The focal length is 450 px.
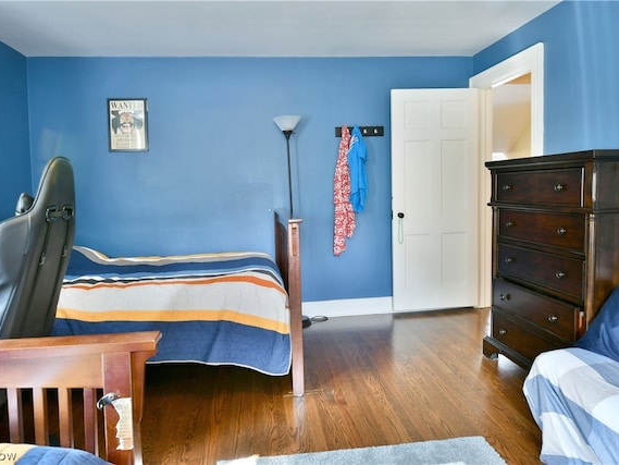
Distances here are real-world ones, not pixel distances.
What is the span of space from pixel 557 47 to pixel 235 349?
2.85m

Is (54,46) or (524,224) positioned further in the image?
(54,46)

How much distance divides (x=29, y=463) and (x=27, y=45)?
360 cm

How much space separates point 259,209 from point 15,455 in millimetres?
3172

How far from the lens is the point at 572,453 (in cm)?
168

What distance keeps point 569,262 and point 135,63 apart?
361cm

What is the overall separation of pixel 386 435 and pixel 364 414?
0.22m

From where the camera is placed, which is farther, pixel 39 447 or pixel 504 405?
pixel 504 405

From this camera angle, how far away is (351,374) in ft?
9.31

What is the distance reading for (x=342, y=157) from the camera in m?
4.09

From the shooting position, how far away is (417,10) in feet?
10.1

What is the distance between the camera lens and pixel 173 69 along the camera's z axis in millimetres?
3937

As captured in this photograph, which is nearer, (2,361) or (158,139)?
(2,361)

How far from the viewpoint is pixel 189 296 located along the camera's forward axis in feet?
8.40

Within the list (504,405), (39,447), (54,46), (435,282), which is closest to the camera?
(39,447)

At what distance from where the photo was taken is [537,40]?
3.28m

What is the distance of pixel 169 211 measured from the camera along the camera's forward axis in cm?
404

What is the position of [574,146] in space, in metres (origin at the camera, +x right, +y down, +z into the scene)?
(1.70, -0.55, 2.95)

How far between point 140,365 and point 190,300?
1.44m

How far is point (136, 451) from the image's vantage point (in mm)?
1143

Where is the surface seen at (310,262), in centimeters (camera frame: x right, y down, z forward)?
(1, 28, 422)

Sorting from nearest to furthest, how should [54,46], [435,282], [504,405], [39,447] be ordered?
[39,447] → [504,405] → [54,46] → [435,282]

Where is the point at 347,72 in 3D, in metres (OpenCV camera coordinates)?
(0.34, -1.44, 4.11)
